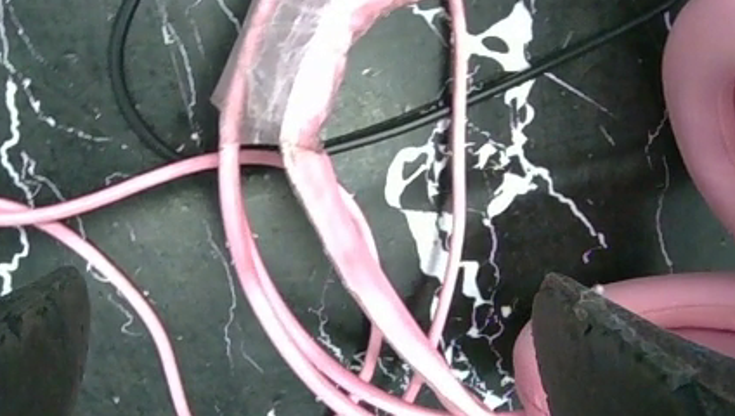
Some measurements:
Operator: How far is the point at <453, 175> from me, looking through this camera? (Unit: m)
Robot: The camera is 0.24 meters from the point at <453, 175>.
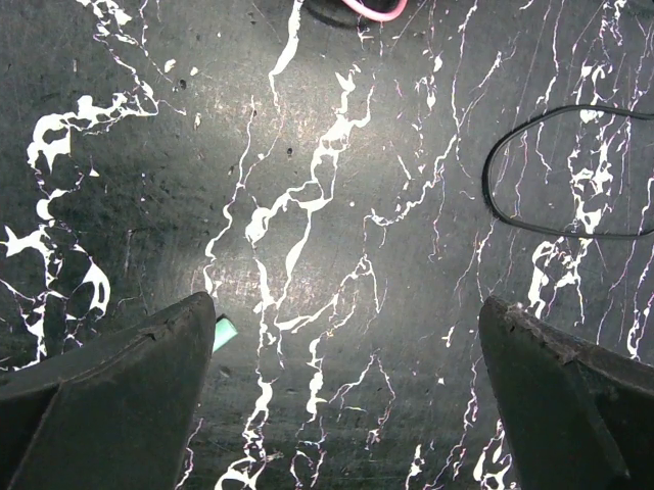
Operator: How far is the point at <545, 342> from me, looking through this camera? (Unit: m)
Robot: The camera is 0.10 meters from the point at <545, 342>.
